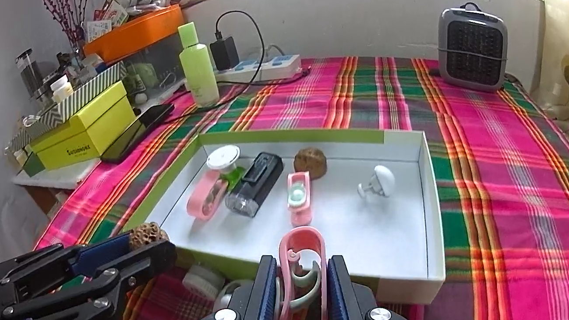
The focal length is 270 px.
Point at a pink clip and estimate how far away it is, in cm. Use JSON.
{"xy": [209, 192], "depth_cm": 23.1}
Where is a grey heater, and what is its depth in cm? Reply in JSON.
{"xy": [472, 37], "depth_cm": 29.3}
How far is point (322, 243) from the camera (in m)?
0.120
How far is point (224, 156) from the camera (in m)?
0.250
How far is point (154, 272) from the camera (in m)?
0.133
